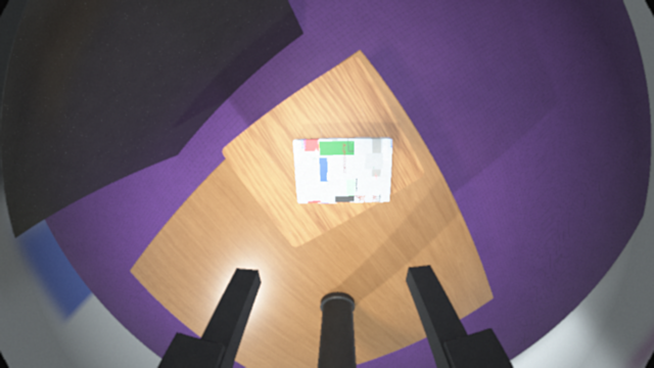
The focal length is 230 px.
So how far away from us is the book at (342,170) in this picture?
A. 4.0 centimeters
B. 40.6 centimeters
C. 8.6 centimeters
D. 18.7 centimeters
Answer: B
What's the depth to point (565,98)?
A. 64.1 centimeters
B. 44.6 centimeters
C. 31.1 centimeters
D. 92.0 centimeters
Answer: D
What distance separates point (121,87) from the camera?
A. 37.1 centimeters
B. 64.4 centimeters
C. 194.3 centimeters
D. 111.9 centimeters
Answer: A
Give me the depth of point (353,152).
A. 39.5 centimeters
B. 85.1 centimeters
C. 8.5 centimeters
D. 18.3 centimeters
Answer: A
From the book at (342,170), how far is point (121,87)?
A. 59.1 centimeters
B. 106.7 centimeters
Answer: A
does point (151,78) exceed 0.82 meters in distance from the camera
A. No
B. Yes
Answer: A
